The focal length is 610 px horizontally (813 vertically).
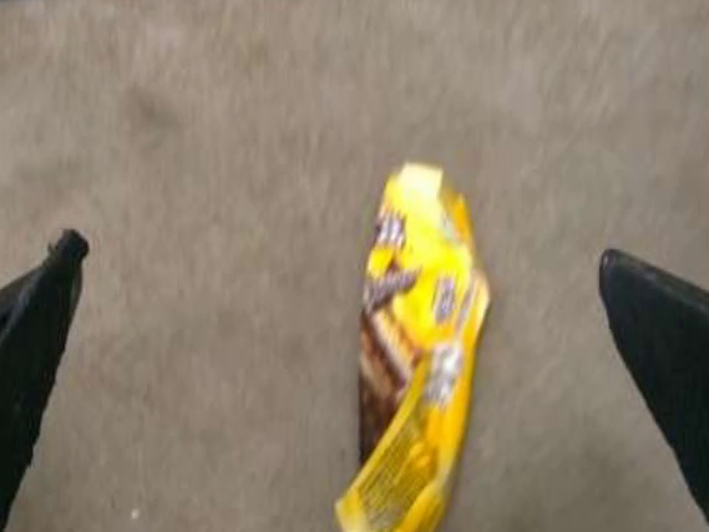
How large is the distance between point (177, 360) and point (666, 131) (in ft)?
1.084

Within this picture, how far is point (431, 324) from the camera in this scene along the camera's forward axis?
1.079 ft

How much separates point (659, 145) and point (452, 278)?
17.1 centimetres

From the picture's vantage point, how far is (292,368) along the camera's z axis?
34.1cm

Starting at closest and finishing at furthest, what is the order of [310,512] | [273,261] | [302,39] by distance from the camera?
1. [310,512]
2. [273,261]
3. [302,39]

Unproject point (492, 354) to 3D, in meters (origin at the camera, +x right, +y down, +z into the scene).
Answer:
(0.075, 0.037, 0.343)

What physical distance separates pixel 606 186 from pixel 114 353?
1.025ft

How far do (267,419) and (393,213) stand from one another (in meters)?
0.115

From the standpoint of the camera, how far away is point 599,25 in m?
0.465

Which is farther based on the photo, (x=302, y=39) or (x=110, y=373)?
(x=302, y=39)

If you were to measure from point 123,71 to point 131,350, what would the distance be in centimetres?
19.6

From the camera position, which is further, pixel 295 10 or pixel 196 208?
pixel 295 10

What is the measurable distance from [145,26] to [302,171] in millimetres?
186

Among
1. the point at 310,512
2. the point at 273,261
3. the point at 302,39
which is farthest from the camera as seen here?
the point at 302,39

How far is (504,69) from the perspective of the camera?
447 millimetres

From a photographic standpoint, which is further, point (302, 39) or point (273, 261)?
point (302, 39)

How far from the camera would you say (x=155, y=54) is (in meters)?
0.470

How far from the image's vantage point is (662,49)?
0.451 metres

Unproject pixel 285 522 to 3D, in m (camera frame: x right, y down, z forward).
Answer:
(-0.035, 0.097, 0.302)

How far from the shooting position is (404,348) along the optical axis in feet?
1.080

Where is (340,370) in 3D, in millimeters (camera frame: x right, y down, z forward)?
(-9, 44, 341)

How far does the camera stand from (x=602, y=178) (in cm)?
39.8

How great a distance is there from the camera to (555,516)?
11.91 inches
